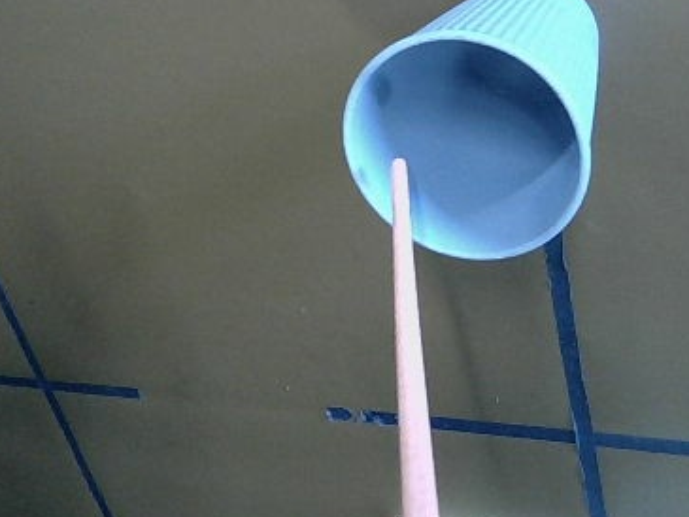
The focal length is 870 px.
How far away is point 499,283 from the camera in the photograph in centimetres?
43.7

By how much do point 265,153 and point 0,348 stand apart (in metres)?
0.316

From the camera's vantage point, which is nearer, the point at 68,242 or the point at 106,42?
the point at 106,42

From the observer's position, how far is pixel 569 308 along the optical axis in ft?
1.408

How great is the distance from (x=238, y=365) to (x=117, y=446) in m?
0.164

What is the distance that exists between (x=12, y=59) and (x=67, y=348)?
21.9cm

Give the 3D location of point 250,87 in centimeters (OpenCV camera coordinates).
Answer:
(-4.8, -8.6, 43.5)

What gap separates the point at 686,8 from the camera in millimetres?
330

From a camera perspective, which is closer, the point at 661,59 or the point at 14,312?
the point at 661,59

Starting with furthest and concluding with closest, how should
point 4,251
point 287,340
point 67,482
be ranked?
point 67,482
point 4,251
point 287,340

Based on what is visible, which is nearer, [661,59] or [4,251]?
[661,59]

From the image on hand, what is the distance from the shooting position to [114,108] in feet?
1.572

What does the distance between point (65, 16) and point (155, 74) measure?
5.9 cm

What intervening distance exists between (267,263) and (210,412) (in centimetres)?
14.6

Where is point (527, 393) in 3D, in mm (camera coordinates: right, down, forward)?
(97, 72, 470)

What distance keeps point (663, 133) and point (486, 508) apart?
270mm

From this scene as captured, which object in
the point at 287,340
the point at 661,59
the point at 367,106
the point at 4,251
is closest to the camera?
the point at 367,106

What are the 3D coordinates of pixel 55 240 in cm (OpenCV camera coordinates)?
(-18.5, -1.2, 56.2)

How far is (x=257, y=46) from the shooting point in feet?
1.377

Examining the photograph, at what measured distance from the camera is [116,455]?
66.9 cm

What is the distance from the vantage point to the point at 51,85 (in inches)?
19.26

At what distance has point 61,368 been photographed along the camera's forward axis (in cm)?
63.6

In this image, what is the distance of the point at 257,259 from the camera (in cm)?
49.8
